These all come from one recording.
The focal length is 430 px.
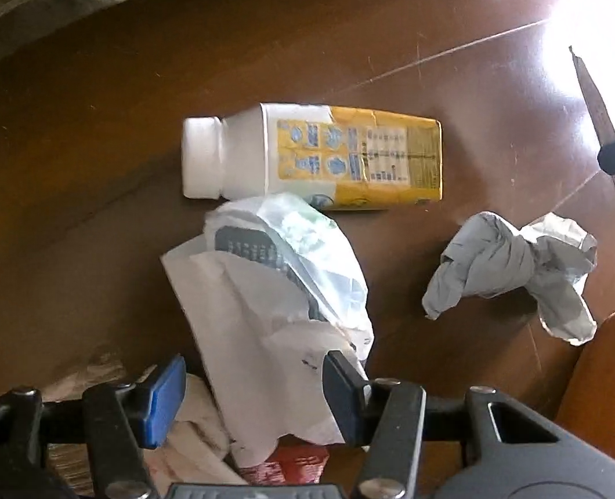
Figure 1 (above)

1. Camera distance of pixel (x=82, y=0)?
5.1 inches
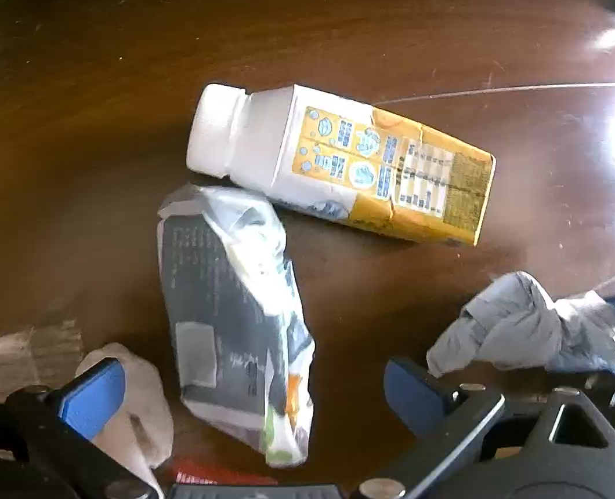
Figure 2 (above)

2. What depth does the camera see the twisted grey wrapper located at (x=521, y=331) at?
8.4 inches
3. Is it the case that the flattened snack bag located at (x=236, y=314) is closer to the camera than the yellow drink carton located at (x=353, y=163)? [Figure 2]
Yes
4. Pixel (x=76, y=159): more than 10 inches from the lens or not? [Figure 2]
No
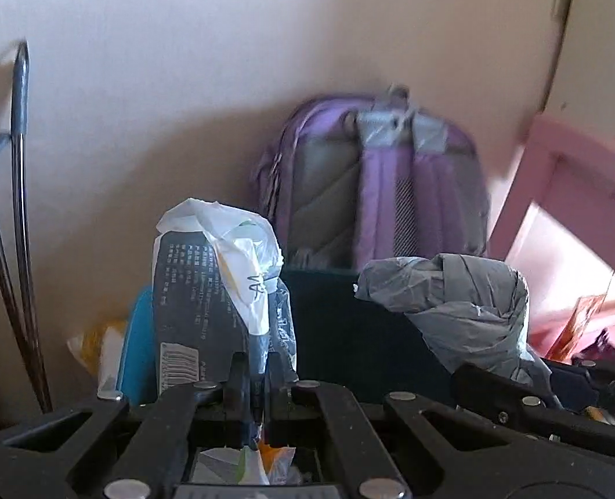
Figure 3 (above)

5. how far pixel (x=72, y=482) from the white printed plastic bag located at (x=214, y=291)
3.1 inches
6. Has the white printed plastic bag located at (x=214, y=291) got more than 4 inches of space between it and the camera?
Yes
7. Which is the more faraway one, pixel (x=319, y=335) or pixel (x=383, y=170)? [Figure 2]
Pixel (x=319, y=335)
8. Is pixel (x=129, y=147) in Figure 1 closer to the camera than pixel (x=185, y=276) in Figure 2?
No
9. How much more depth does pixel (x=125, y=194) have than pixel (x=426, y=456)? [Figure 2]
4.9 inches
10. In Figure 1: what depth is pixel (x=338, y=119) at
7.9 inches
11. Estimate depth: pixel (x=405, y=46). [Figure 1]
10.5 inches
